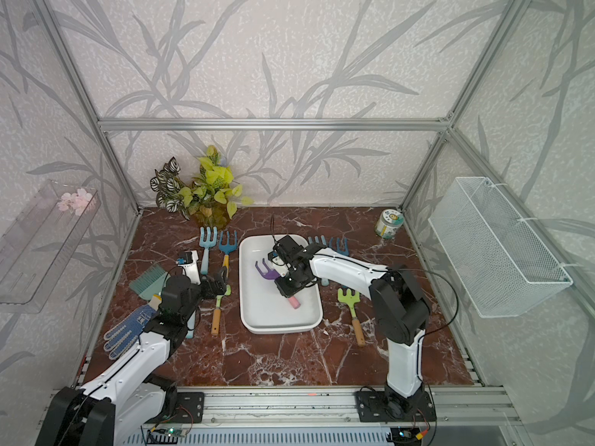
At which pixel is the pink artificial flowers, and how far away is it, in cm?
(77, 202), 78.1 cm
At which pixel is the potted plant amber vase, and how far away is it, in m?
(208, 197), 1.022 m
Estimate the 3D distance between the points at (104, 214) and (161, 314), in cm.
58.1
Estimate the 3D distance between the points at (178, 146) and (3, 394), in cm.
84.3
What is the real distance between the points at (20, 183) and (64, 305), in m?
0.37
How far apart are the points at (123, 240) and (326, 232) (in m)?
0.84
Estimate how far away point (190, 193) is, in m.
0.98
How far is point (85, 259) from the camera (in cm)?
92.9
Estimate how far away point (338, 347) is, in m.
0.86
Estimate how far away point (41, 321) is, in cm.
74.6
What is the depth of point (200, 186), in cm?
96.7
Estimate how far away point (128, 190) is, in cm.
119.2
